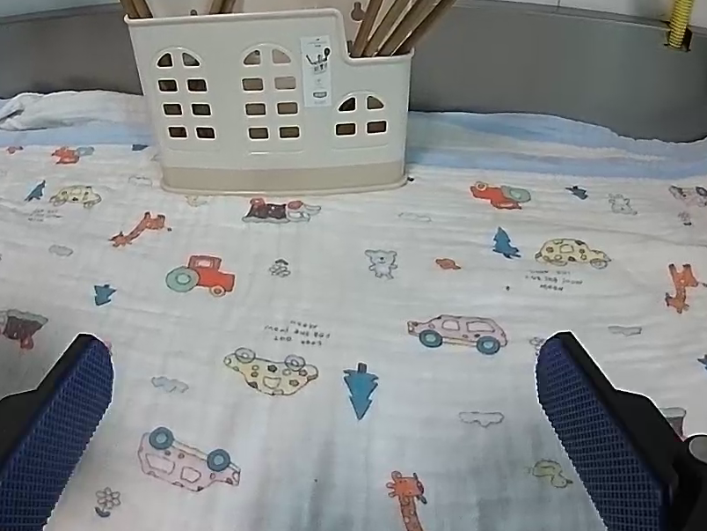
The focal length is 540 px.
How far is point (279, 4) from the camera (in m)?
0.383
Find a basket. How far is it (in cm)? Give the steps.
Pixel: (260, 100)
Endpoints: (145, 95), (409, 85)
Apparent span = √((409 − 145)² + (95 − 85)²) = 264 px
Actual span ≈ 18.7 cm
Depth = focal length × actual span ÷ apparent span = 540 × 18.7 ÷ 264 = 38.2 cm
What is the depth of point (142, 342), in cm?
29.6
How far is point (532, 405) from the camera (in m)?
0.249
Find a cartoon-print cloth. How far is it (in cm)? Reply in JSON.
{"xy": [324, 513], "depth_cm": 21.0}
